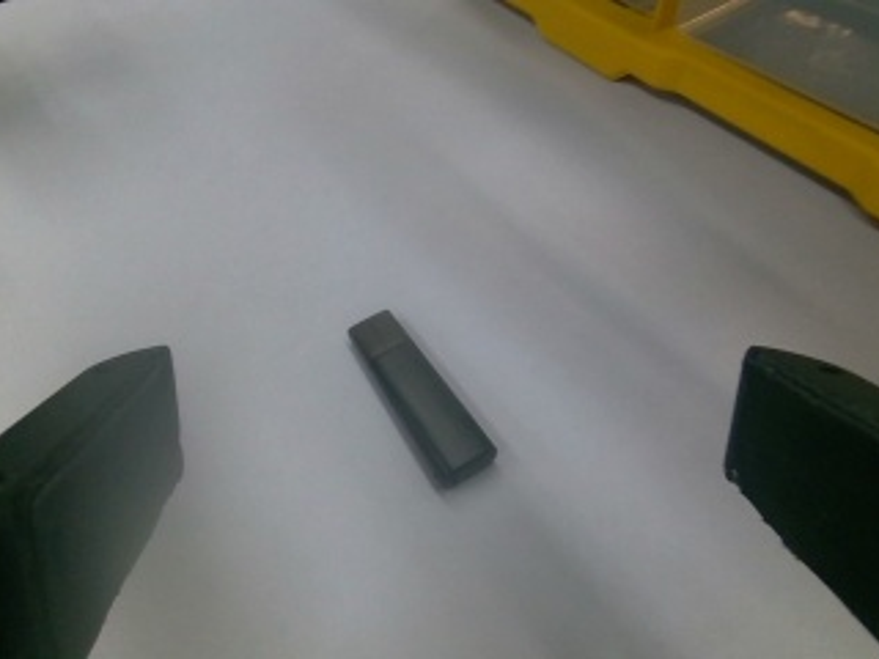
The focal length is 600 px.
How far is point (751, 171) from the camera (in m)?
0.224
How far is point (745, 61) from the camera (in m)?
0.222
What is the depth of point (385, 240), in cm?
22.6
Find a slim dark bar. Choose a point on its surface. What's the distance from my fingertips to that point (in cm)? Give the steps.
Where the fingertips would meet: at (444, 363), depth ≈ 11.2 cm
Slim dark bar: at (451, 443), depth ≈ 16.7 cm
Forward = object depth - fingertip depth = 16.7 - 11.2 = 5.5 cm
Right of the fingertips ≈ 0.6 cm
Down from the fingertips ≈ 2.5 cm
Distance = √(forward² + right² + down²) = √(5.5² + 0.6² + 2.5²) = 6.1 cm
